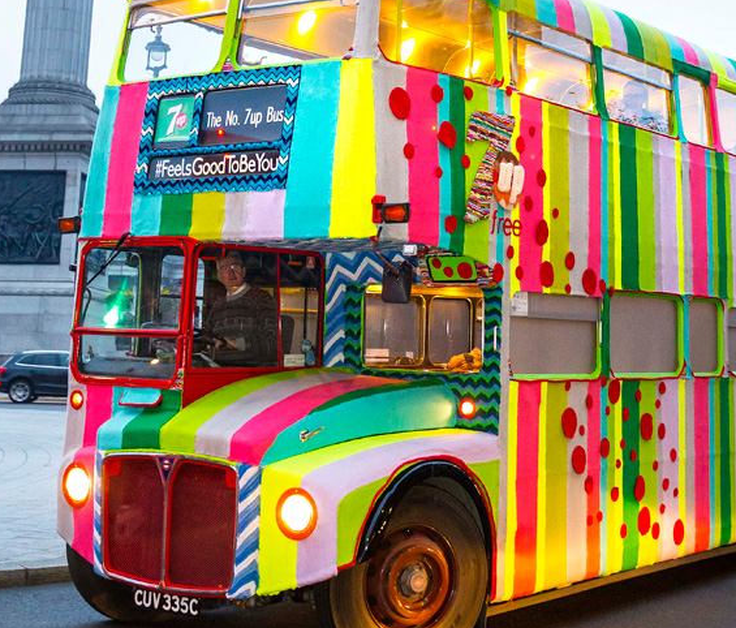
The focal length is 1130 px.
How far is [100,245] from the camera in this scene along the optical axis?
6700 mm

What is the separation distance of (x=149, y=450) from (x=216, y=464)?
1.59 ft

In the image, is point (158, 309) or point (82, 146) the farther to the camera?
point (82, 146)

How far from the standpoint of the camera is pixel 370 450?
19.2 ft

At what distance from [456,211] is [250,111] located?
4.18 ft

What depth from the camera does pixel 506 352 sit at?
21.9 ft

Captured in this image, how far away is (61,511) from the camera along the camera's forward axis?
21.5ft

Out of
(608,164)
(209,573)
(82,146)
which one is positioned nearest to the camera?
(209,573)

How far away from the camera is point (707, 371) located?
8.77m

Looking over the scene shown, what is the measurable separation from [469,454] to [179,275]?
1.93m

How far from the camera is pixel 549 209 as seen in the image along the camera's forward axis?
7.07 m

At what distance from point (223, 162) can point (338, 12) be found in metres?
1.05

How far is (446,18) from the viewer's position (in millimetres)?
6544

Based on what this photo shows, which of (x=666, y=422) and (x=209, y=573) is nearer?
(x=209, y=573)

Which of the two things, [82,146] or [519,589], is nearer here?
[519,589]

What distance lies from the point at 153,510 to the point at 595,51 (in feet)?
13.8

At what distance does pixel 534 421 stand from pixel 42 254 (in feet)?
93.0

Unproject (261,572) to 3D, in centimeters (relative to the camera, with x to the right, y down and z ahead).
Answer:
(-53, 128, 564)

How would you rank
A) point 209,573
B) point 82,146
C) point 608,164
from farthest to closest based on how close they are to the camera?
point 82,146 → point 608,164 → point 209,573

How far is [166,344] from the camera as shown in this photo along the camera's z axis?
6.40m

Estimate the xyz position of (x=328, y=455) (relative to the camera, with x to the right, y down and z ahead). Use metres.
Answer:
(-0.20, 0.71, 5.75)

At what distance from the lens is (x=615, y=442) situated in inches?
299

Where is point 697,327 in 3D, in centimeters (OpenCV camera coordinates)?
(255, 11, 866)
